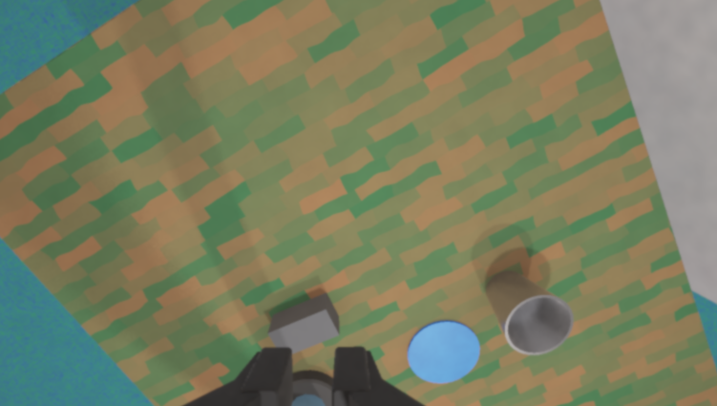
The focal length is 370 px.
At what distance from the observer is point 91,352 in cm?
116.2

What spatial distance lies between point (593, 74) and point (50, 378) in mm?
1656

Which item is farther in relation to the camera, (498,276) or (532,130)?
(498,276)

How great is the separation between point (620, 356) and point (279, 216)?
0.499 metres

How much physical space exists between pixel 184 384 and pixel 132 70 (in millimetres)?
396

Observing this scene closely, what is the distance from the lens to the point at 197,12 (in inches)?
14.54

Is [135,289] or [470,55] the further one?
[135,289]

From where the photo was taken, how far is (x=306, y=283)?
0.456 meters

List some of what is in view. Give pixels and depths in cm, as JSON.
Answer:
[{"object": "cup", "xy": [533, 317], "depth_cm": 44.7}, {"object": "coaster", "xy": [443, 352], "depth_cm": 49.0}, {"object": "block", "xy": [305, 324], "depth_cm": 42.6}]

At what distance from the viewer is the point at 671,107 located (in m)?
0.771

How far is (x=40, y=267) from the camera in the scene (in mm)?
429

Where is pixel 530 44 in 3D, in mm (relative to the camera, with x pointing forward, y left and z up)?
(398, -180, 166)

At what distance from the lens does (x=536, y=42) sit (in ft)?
1.306

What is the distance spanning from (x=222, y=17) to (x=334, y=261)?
29.0 cm

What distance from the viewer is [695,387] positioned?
0.536 m

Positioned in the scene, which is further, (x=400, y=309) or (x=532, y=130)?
(x=400, y=309)

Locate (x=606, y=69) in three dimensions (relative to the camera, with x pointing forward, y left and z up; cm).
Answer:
(41.0, -26.7, 14.3)

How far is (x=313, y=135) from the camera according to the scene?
40.8 cm
